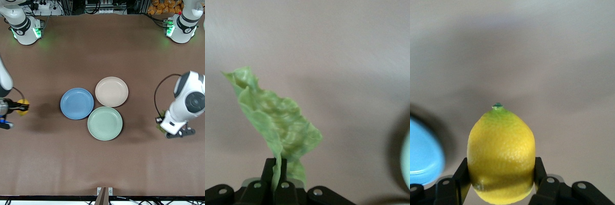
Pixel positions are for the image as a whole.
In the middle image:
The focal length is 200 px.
Prompt: Which is at less depth: the spot at pixel 357,90 or the spot at pixel 290,151?
Response: The spot at pixel 290,151.

Prompt: Compute the depth of the lettuce located at 274,119 in camera coordinates. Report lengths in mm.
Response: Approximately 137 mm.

Prompt: distance from camera to the spot at pixel 385,180, in mm?
Response: Approximately 328 mm.

Prompt: Please report the distance between the lens and the spot at pixel 261,120. Report lengths in mm.
Response: Approximately 132 mm.

Prompt: From this vantage point, how far off is the spot at pixel 261,14, in mm?
Response: Approximately 264 mm.

Prompt: Say the depth of the spot at pixel 291,96. Report lengths in mm.
Response: Approximately 290 mm.

